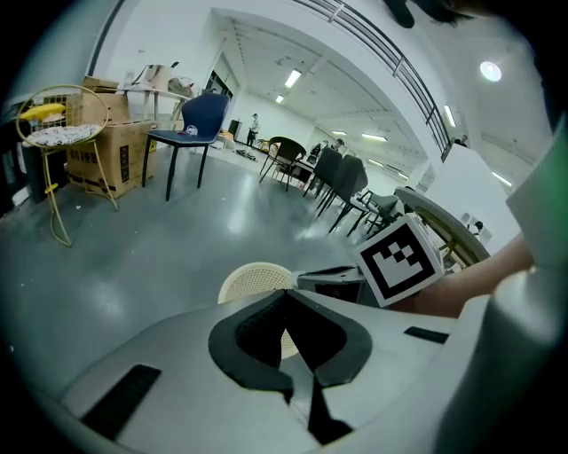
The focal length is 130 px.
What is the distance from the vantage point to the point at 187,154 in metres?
1.72

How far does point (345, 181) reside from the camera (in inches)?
53.91

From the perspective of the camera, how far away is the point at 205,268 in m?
0.61

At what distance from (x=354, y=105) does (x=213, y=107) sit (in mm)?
4138

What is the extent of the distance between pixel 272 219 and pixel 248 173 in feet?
4.01

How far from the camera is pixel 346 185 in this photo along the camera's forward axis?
1.36m

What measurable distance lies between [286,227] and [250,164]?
115.91 inches

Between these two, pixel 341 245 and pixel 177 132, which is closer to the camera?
pixel 177 132

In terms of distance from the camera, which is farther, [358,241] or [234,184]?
[358,241]

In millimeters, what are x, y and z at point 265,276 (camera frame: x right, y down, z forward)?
(-66, 186, 454)

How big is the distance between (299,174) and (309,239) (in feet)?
6.24

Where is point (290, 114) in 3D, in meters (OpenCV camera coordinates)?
(0.256, -4.526, 4.728)

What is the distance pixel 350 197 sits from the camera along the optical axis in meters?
1.31

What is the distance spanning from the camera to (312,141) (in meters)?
5.29

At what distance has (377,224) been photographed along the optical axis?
2738 mm

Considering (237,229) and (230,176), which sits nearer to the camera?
(237,229)

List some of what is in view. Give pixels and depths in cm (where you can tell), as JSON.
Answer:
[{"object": "trash can", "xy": [253, 283], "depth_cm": 43.1}, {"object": "wire stool", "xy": [58, 134]}, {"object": "blue chair", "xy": [200, 120], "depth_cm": 87.0}]

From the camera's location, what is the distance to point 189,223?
0.77m
